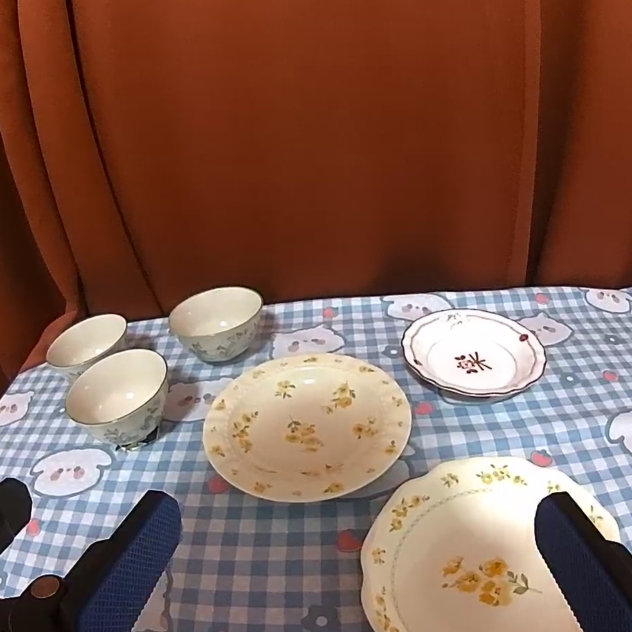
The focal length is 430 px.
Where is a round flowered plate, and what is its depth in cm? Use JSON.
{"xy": [304, 429], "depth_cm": 44.2}
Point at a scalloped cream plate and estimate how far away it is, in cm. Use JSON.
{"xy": [462, 597], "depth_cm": 29.0}
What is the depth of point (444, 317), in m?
0.56
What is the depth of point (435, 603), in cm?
28.8
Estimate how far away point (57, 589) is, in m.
0.06
